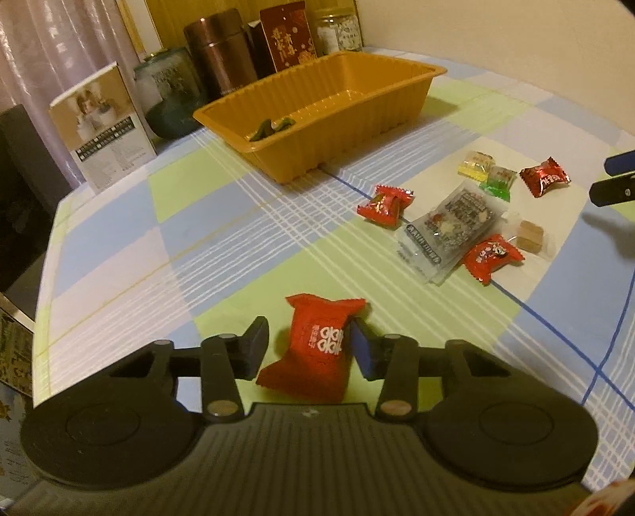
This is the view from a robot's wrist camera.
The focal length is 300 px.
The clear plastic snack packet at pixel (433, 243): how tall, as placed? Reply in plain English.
I'd say 2.6 centimeters.
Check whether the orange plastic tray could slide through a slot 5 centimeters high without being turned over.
No.
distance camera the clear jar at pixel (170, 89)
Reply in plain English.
Its depth is about 40.2 centimeters.
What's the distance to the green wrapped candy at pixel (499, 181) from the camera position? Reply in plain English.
Its depth is about 20.9 centimeters.
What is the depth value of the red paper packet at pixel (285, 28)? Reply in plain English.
Maybe 45.8 centimeters.
